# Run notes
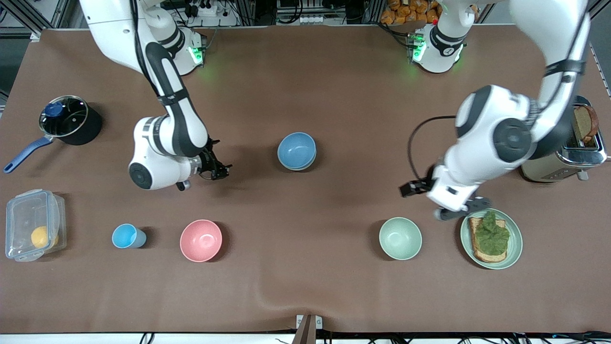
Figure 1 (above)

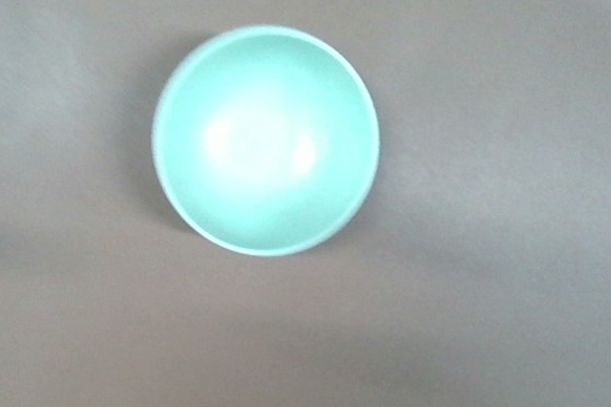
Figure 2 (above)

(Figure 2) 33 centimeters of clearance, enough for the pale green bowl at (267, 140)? yes
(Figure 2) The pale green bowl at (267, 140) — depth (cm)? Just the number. 38
